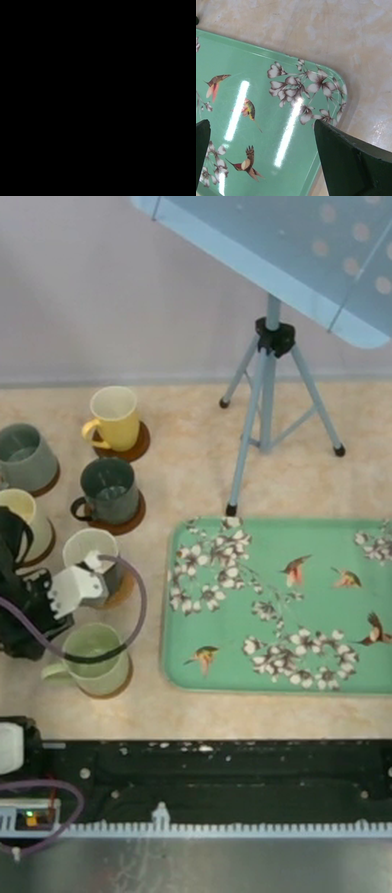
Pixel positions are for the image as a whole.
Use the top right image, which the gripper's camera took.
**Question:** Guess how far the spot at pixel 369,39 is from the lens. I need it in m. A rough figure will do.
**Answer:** Approx. 0.27 m

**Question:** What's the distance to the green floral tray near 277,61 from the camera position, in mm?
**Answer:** Approx. 299 mm

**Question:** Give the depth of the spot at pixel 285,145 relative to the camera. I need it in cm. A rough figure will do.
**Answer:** Approx. 29 cm

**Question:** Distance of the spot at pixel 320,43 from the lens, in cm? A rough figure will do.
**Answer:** Approx. 28 cm

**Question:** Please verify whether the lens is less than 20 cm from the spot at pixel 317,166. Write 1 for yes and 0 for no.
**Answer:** 0

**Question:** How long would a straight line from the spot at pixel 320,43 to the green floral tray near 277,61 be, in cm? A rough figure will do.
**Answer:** Approx. 7 cm

